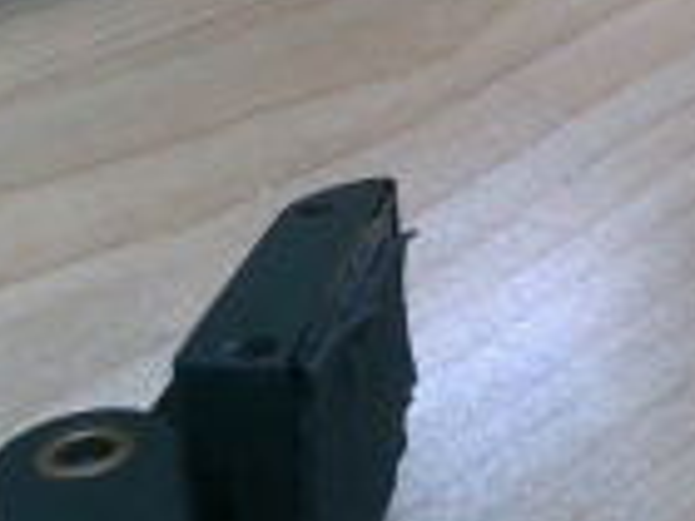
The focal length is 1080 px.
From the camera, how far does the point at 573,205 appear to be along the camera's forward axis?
0.148m

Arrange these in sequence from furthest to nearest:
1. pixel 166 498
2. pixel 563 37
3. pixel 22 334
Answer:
pixel 563 37 → pixel 22 334 → pixel 166 498

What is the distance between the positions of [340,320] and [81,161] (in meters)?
0.075

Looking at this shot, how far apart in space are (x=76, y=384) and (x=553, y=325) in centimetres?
5.8

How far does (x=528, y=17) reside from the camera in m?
0.163

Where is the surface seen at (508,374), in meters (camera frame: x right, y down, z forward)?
(0.021, 0.014, 0.136)

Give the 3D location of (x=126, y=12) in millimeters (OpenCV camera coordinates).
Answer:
(-30, -35, 162)

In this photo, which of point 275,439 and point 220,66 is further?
point 220,66

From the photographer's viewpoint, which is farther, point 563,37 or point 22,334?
point 563,37

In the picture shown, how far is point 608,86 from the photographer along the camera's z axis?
0.157 meters

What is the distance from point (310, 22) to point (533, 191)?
41mm

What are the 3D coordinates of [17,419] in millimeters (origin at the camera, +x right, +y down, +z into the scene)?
(-37, 18, 134)

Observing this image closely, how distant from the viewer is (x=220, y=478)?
0.262 ft

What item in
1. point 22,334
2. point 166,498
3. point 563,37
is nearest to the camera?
point 166,498

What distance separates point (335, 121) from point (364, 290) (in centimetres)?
6.6

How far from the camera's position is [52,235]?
14.5cm

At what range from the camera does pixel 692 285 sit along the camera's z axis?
14.2 cm

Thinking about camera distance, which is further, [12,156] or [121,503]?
[12,156]

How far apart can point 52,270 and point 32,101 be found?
0.084 feet

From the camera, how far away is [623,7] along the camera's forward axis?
165mm

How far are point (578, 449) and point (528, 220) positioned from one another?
0.033m

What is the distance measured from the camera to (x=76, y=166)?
15.0 cm

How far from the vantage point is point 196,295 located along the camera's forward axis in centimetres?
14.1
